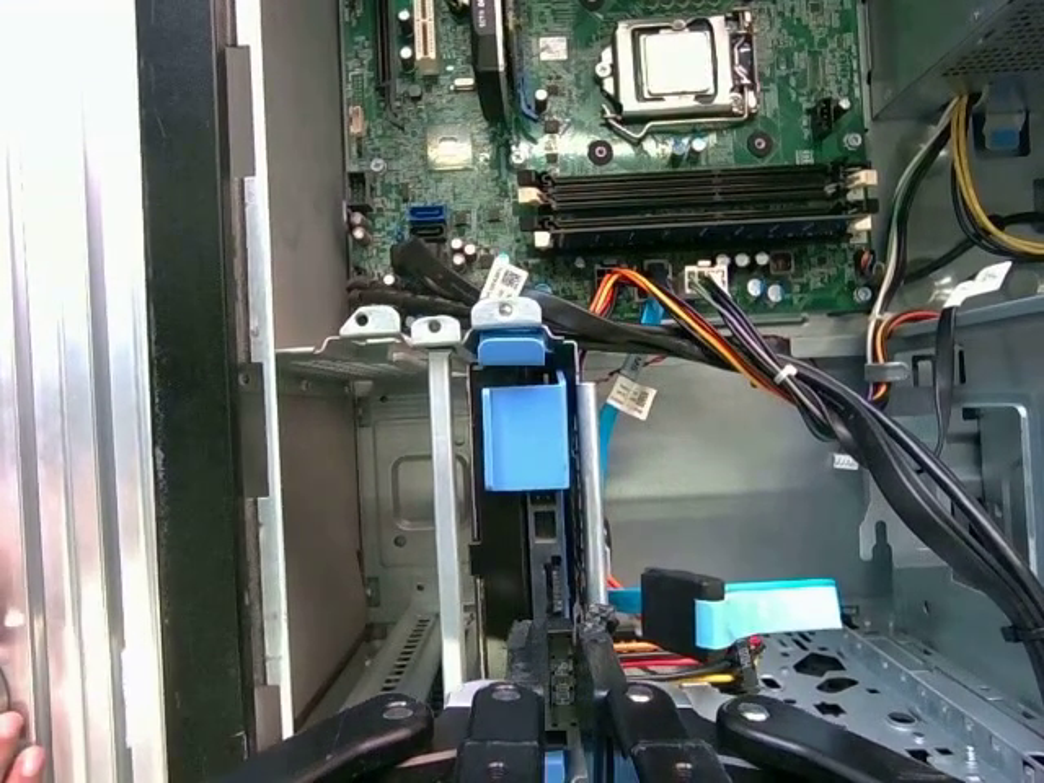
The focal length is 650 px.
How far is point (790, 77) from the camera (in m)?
0.302
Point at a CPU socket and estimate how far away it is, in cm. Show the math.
Position in the image: (679, 72)
Endpoints: (600, 84), (756, 70)
Span in pixels = √((756 - 600)² + (84 - 70)²) = 157 px
True span ≈ 7.4 cm
Distance from the camera = focal length · true span / span in pixels = 650 · 7.4 / 157 = 30.6 cm
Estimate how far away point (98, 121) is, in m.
0.325
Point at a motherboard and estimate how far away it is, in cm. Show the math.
Position in the image: (676, 139)
Endpoints: (348, 157), (867, 157)
Span in pixels = 867 - 348 = 519 px
True span ≈ 24.4 cm
Distance from the camera = focal length · true span / span in pixels = 650 · 24.4 / 519 = 30.6 cm
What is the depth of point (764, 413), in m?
0.318
